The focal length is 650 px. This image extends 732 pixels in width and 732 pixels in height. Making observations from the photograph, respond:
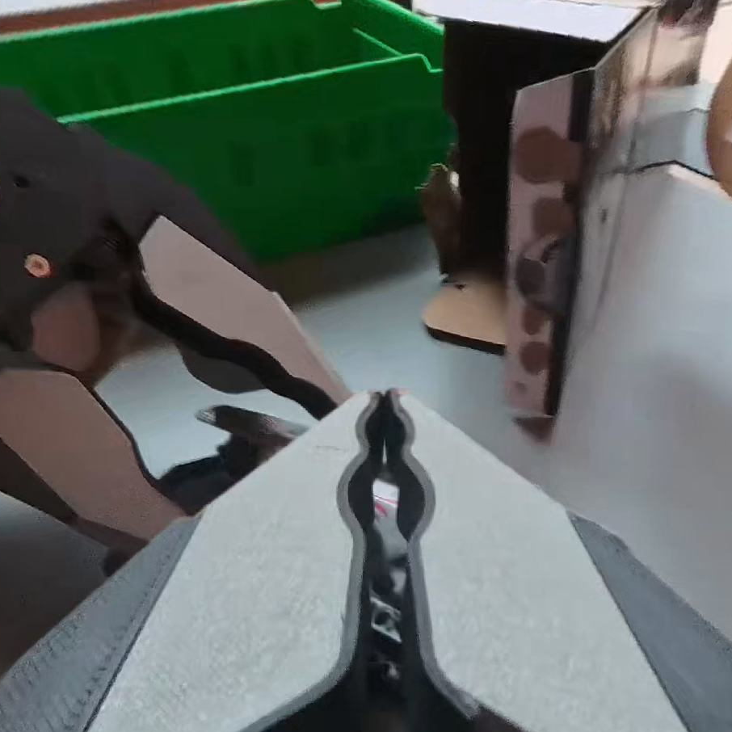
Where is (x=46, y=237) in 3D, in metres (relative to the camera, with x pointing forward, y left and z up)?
(0.185, 0.085, 0.032)

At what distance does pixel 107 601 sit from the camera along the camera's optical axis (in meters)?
0.08

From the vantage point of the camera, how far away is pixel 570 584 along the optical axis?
0.08 m

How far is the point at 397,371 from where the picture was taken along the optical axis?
1.082 feet

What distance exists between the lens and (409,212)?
0.45m

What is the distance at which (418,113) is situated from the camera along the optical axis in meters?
0.41

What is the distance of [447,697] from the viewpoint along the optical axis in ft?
0.21

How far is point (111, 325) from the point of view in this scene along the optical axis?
22.9 centimetres

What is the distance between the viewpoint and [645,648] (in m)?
0.07

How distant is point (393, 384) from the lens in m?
0.32
